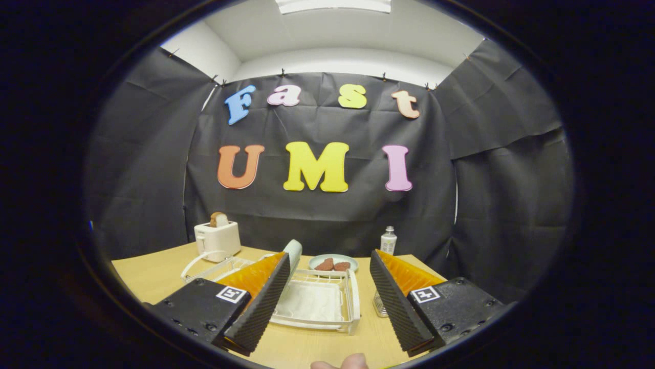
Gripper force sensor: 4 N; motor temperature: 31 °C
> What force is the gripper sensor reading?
The gripper force sensor reads 4 N.
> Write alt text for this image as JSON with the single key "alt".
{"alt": "Fisheye view of a two-jawed gripper over a wooden table with household items, in front of a black backdrop with colorful letters"}
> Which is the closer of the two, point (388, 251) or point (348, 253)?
Point (388, 251).
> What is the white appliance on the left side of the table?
A toaster
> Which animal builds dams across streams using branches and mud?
The beaver
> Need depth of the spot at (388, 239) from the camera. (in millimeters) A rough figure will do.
555mm.
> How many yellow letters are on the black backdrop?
Two
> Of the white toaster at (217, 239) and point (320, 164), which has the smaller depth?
The white toaster at (217, 239).
